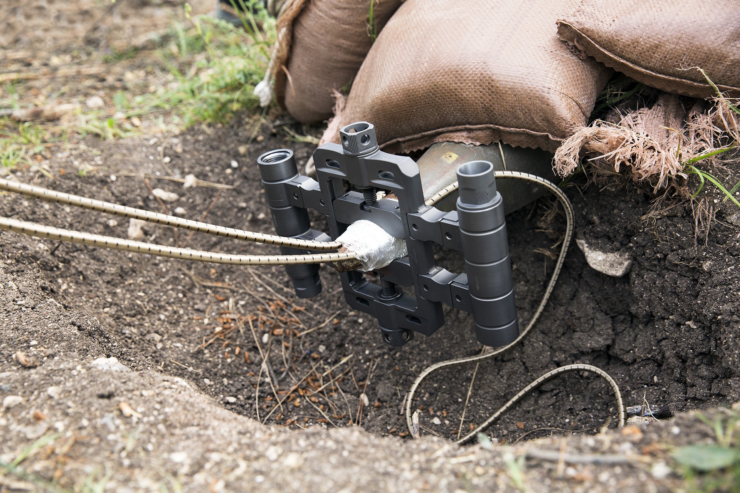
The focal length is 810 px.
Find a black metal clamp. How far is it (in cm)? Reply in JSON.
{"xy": [402, 224], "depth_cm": 95.5}
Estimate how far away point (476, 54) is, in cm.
103.4
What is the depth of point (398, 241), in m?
0.980
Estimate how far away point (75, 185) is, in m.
1.329
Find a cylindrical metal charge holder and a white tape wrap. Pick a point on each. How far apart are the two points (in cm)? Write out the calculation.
Cylindrical metal charge holder: pixel (487, 254), depth ~ 88.2 cm
White tape wrap: pixel (372, 245), depth ~ 95.8 cm
Gap across the image ~ 12.6 cm
Depth gap = 95.8 - 88.2 = 7.6 cm
Straight-line distance = sqrt(gap across the image**2 + depth gap**2) = sqrt(12.6**2 + 7.6**2) = 14.7 cm
